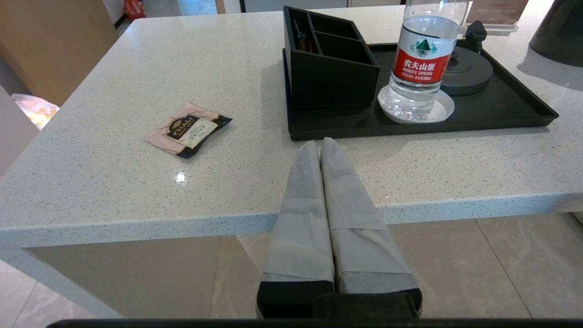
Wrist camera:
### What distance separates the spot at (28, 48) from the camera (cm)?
162.6 centimetres

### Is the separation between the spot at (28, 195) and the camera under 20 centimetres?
no

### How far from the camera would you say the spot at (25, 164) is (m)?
0.375 metres

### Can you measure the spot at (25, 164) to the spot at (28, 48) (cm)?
180.8 centimetres

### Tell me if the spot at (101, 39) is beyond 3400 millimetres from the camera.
no

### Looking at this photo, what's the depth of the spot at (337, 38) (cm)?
44.0 centimetres

